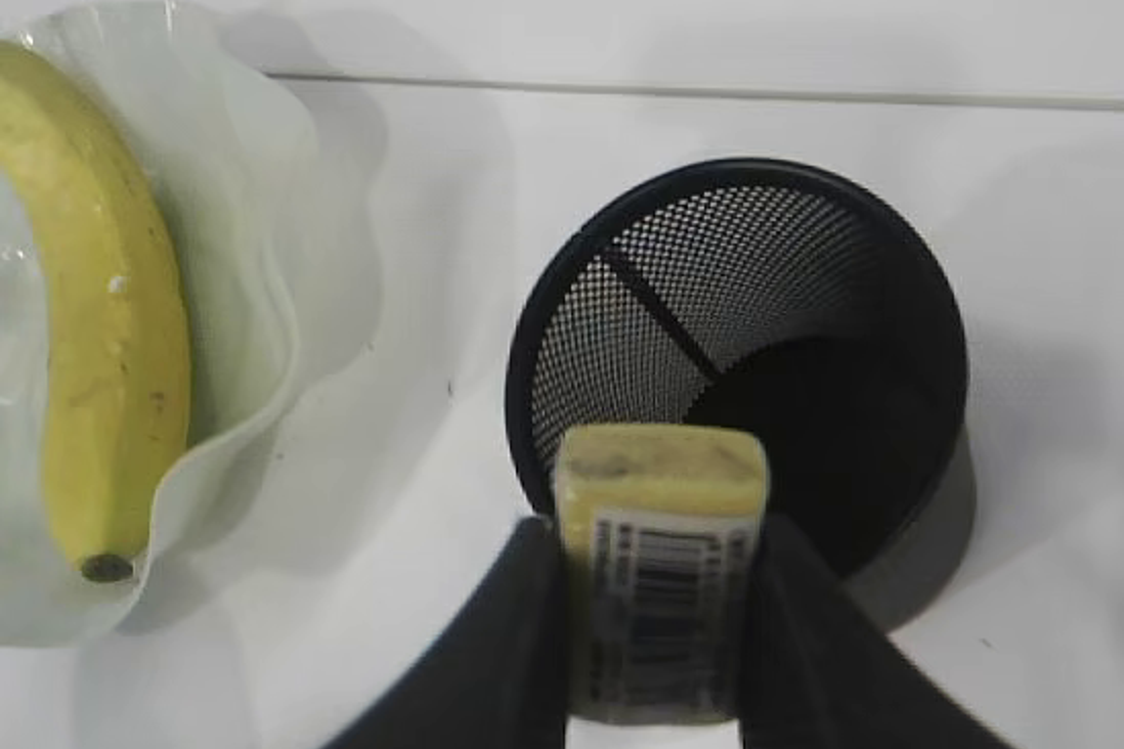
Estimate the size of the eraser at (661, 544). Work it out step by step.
Real size ≈ 3.3 cm
Edges: (661, 424), (661, 723)
Size in pixels = 723 − 424 = 299 px
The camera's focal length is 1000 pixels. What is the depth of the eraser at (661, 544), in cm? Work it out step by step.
Depth = focal length × real size / size in pixels = 1000 × 3.3 / 299 = 11.0 cm
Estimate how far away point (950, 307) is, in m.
0.166
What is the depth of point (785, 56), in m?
0.313
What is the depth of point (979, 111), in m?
0.285
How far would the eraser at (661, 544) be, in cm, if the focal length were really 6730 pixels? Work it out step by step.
Depth = focal length × real size / size in pixels = 6730 × 3.3 / 299 = 74.3 cm
